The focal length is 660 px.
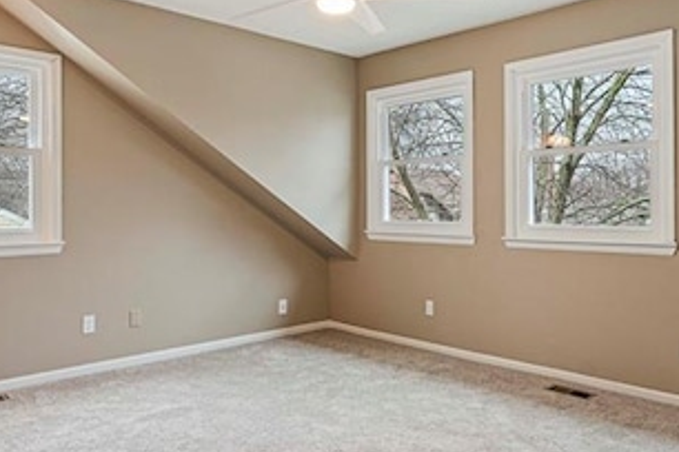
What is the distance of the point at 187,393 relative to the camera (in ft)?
14.5

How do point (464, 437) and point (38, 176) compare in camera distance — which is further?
point (38, 176)

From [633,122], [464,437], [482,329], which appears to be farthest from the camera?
[482,329]

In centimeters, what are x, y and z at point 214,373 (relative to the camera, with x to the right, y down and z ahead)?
(-87, 104, 488)

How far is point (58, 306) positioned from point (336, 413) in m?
2.17

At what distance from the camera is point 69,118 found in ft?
15.8

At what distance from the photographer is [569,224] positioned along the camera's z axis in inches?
177

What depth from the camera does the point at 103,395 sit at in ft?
14.5

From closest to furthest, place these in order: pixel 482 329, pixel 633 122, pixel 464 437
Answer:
1. pixel 464 437
2. pixel 633 122
3. pixel 482 329

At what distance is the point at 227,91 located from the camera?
5151 millimetres

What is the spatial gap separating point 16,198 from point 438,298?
3167 mm

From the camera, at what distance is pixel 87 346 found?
4.97m

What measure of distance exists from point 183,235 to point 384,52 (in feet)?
7.71

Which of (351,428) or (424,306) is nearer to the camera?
(351,428)

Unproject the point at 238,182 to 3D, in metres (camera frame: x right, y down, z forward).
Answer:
(-0.82, -0.37, 5.60)

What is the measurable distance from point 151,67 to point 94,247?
1358 mm

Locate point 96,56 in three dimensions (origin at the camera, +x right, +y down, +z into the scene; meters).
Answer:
(-1.57, -1.12, 4.46)

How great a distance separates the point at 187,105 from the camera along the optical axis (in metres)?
4.90

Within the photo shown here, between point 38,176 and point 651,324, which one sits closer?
point 651,324

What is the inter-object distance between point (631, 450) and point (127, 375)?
3392mm

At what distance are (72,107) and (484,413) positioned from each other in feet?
11.4

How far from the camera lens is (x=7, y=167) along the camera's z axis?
15.2ft

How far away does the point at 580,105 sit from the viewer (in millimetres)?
4444
